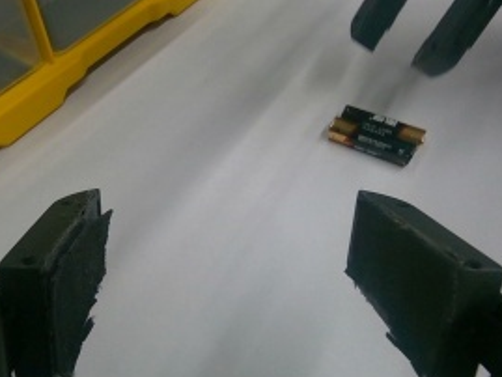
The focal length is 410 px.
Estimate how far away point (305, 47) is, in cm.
32.5
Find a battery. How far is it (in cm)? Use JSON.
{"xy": [368, 131], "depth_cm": 24.6}
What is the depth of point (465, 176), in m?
0.24
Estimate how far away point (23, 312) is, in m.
0.07
